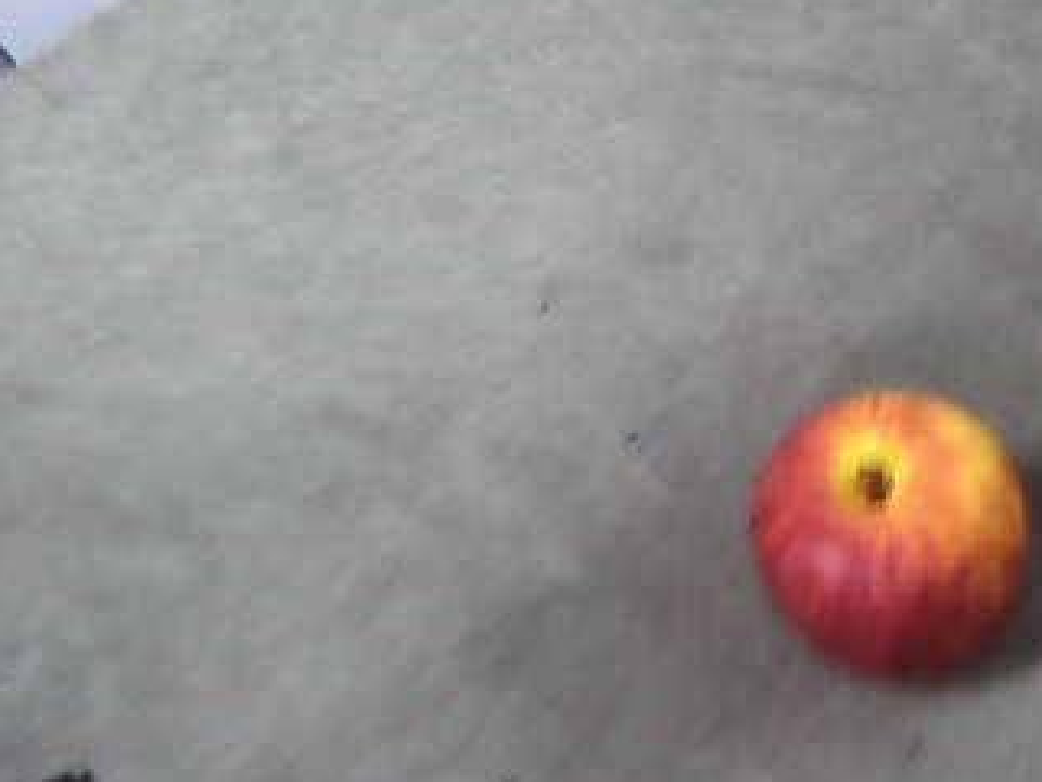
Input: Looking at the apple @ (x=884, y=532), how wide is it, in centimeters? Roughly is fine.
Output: 7 centimeters wide.
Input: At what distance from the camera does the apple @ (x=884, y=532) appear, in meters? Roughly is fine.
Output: 0.36 meters or so.
